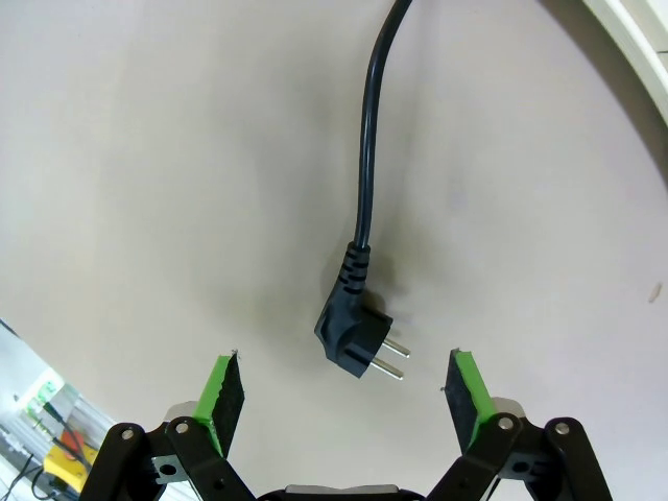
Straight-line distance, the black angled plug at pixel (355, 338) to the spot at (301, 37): six inches.
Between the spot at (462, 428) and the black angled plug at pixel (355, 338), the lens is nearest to the spot at (462, 428).
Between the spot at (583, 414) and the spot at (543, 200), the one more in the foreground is the spot at (543, 200).
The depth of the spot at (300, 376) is nine inches.
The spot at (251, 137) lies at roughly seven inches from the camera.
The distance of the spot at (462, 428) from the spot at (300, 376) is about five inches.
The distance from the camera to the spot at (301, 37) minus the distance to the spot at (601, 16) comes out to two inches.
